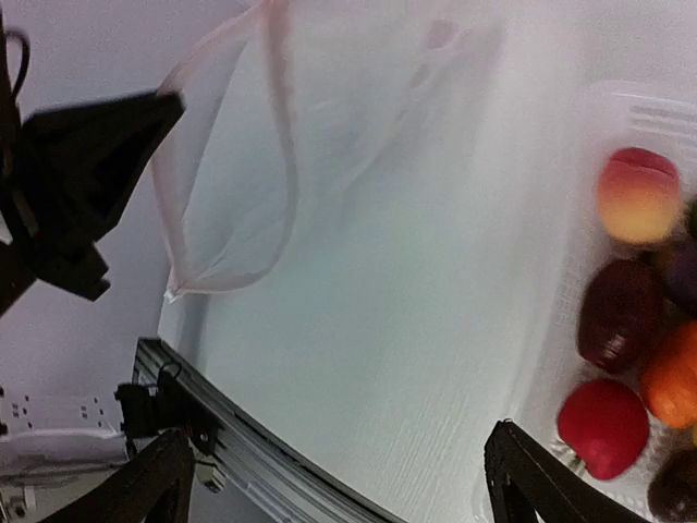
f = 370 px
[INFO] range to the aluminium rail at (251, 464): 0.481 m.
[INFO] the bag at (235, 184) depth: 0.606 m.
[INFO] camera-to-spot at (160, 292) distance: 0.712 m.
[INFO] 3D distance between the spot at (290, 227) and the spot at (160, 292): 0.379 m.
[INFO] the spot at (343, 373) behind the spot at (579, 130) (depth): 0.126 m.
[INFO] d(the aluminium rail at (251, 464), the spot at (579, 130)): 0.590 m.
